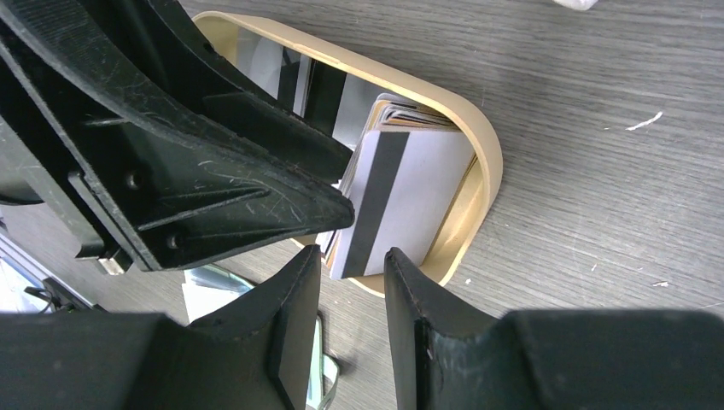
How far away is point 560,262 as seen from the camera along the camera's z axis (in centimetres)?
18.0

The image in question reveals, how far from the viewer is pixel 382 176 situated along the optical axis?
0.519 ft

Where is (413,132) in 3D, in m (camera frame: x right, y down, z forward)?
(0.023, -0.031, 0.150)

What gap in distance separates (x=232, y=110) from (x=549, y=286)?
0.568 ft

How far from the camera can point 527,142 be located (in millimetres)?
170

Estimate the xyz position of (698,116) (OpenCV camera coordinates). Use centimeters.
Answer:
(12.8, -3.5, 13.8)

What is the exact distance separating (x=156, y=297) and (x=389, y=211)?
1.198 feet

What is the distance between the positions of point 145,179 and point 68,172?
2.2 cm

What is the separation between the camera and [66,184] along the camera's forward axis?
121mm

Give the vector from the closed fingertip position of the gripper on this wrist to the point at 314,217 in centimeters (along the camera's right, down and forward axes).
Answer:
(-1.4, -1.5, -0.6)

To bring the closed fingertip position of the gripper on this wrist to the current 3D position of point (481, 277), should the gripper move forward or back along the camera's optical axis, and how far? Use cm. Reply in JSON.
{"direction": "forward", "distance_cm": 5.5}

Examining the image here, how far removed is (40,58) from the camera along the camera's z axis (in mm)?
100

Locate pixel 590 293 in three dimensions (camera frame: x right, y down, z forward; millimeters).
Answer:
(113, 41, 178)

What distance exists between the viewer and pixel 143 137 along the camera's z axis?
4.85 inches

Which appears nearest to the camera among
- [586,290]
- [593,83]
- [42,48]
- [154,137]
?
[42,48]

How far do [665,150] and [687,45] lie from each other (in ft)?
0.126

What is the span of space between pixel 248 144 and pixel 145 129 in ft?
0.107

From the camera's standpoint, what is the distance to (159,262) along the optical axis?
14.0 centimetres

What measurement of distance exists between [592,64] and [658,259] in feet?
0.291

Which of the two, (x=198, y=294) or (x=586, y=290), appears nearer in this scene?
(x=586, y=290)

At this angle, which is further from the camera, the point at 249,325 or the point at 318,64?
the point at 318,64

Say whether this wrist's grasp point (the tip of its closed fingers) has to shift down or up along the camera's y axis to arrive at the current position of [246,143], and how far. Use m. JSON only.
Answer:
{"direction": "up", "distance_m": 0.041}

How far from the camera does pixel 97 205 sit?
0.125 metres

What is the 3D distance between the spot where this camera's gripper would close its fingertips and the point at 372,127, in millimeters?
52

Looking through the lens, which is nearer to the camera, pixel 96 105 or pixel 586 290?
pixel 96 105

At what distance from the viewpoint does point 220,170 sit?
0.129 m

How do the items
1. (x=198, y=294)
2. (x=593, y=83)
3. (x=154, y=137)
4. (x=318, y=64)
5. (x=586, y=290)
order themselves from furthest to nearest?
(x=198, y=294), (x=318, y=64), (x=586, y=290), (x=593, y=83), (x=154, y=137)
